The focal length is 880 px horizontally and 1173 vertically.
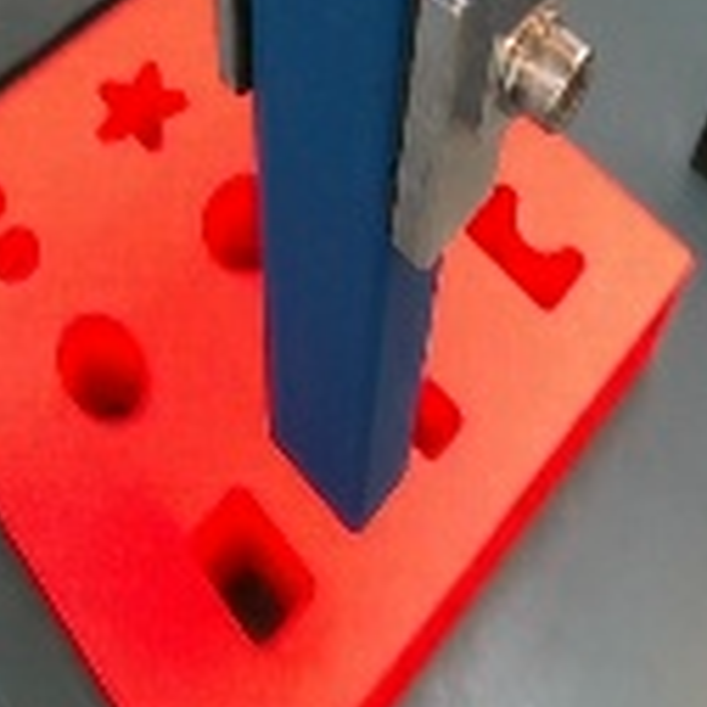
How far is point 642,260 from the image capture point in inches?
12.96

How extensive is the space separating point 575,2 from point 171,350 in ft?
0.905

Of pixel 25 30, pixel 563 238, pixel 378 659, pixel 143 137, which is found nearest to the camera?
pixel 378 659

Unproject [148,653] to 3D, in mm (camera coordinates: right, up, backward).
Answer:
(-61, -66, -259)

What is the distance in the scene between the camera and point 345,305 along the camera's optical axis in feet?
0.546

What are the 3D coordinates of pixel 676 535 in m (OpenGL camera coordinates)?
(0.120, -0.051, -0.339)

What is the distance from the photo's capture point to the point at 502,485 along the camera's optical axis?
289 mm

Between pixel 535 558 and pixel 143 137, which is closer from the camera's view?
pixel 535 558

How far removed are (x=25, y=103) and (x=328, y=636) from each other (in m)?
0.204

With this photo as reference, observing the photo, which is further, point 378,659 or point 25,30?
point 25,30

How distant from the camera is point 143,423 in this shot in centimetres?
29.0

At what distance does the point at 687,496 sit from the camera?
346mm

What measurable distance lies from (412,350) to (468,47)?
0.247 feet

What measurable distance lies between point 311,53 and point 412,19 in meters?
0.021

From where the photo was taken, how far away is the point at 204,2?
374 millimetres

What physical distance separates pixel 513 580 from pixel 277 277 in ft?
0.591

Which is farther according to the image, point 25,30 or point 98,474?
point 25,30

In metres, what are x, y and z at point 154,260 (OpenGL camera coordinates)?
(-0.073, 0.026, -0.317)

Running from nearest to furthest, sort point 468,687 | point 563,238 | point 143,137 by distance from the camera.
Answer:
point 468,687 < point 563,238 < point 143,137

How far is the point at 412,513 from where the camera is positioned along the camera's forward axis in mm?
282

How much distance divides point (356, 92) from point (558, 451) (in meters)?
0.190

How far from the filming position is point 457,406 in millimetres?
300

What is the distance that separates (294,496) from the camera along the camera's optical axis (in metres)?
0.282
